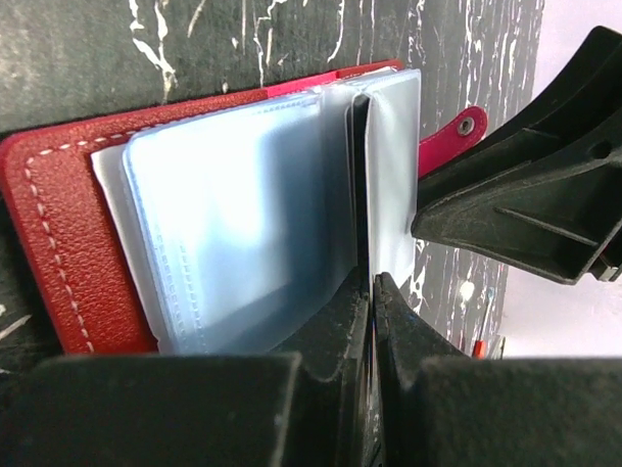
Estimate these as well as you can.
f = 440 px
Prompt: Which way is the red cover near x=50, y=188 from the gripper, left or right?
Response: Left for the red cover near x=50, y=188.

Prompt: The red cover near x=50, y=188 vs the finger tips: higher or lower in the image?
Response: In the image, the red cover near x=50, y=188 appears higher than the finger tips.

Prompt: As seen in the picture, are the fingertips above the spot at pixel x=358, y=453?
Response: Yes.

